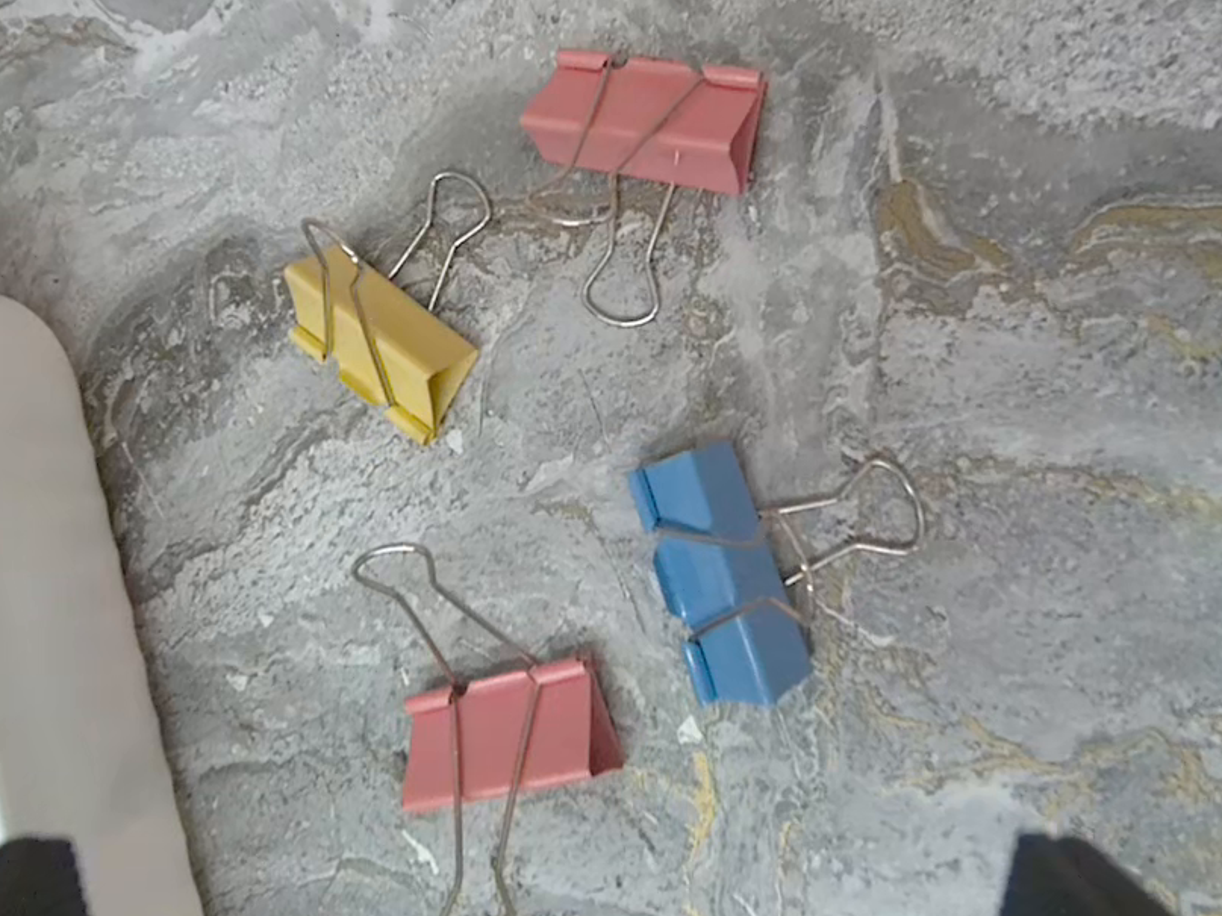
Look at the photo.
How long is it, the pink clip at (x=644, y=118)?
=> 5.3 centimetres.
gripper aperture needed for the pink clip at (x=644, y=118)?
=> 2.7 centimetres.
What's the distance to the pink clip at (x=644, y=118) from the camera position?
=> 23.1 centimetres.
